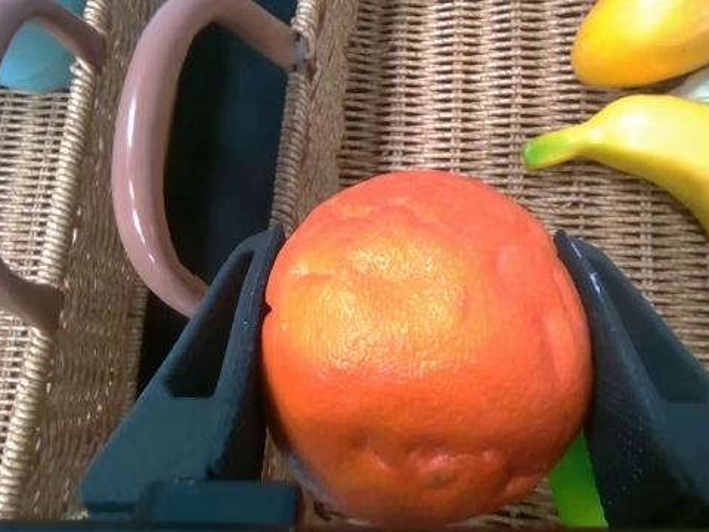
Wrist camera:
Checking the orange at (421, 348) against point (120, 282), the farther from the camera turns out to be point (120, 282).
Between point (330, 145) and point (418, 420), the more distant from the lens is point (330, 145).
Between point (659, 138) and point (247, 299), the one that lies farther from the camera is point (659, 138).
Seen from the camera, point (535, 144) lies at a depth of 20.9 cm.
Straight-line distance, the orange at (421, 348) to point (347, 24): 21.3 cm.
In camera coordinates, point (347, 24) has a depth of 24.0 cm.
